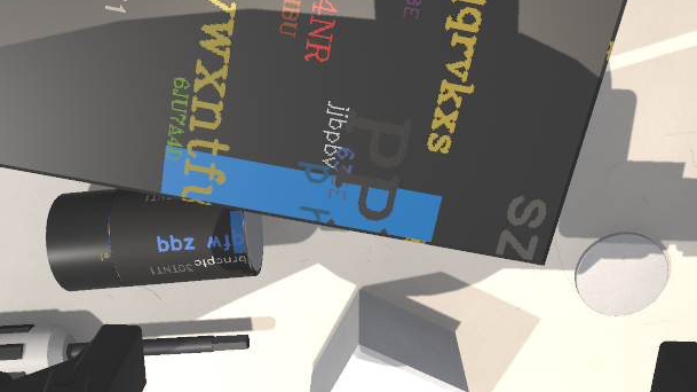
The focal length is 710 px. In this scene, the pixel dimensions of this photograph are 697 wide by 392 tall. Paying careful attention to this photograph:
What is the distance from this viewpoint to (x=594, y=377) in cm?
21.5

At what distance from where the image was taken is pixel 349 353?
7.14 inches

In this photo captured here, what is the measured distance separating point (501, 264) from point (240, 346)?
78 millimetres

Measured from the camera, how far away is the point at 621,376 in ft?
0.704

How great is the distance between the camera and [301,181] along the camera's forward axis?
0.092 metres

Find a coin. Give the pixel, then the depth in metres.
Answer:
(620,274), 0.201 metres

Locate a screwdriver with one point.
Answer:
(61,345)

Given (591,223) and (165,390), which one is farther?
(165,390)

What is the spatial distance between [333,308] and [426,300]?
27mm

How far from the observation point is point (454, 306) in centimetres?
20.7

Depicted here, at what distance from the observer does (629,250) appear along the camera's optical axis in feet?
0.650

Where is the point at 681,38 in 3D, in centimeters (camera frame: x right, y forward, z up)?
(8.5, 18.0, 4.0)

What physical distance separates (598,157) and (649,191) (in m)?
0.018

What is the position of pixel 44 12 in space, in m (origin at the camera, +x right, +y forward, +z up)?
(-0.037, 0.085, 0.022)

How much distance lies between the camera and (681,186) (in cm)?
19.3

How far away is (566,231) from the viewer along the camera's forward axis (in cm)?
19.9

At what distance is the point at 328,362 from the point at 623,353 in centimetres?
8.9

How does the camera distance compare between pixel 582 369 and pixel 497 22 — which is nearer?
pixel 497 22

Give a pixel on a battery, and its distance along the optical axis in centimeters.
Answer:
(148, 241), 17.4 centimeters

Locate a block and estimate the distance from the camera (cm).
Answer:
[388,356], 17.8 cm

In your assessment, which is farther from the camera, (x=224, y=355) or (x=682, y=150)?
(x=224, y=355)
